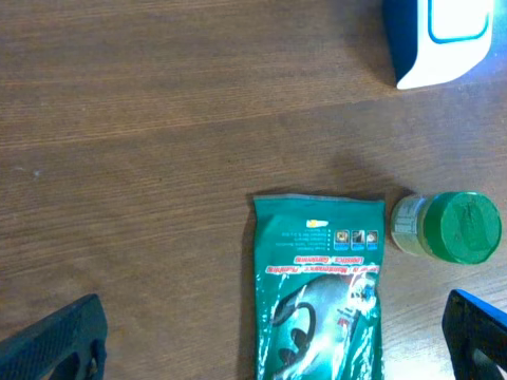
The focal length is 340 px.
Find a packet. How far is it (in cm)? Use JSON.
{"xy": [319, 232], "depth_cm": 34.0}
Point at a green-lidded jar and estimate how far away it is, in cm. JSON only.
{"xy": [446, 225], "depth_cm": 30.0}
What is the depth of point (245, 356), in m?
0.333
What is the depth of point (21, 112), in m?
0.302
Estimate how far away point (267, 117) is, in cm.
35.5
